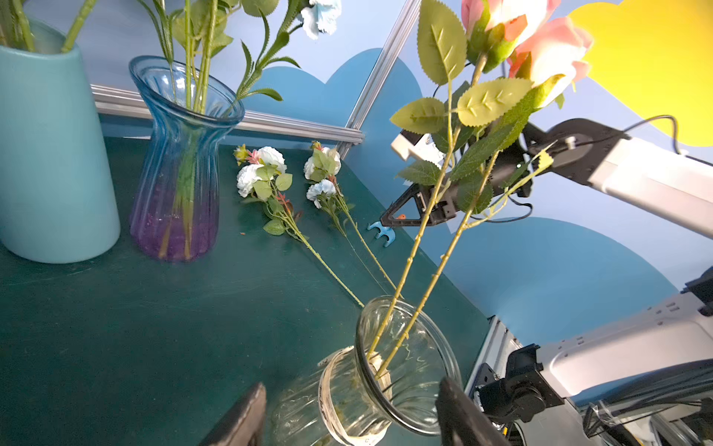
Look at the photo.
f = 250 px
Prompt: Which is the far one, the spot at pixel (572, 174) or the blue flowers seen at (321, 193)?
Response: The blue flowers seen at (321, 193) is the farther one.

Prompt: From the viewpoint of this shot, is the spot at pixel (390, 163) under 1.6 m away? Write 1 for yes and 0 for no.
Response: 1

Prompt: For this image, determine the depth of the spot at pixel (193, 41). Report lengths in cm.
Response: Its depth is about 25.0 cm.

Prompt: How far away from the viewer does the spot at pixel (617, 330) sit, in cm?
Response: Roughly 35.0 cm from the viewpoint.

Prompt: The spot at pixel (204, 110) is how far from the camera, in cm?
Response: It's 27.2 cm away.

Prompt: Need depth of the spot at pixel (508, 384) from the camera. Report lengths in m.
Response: It's 0.424 m away.

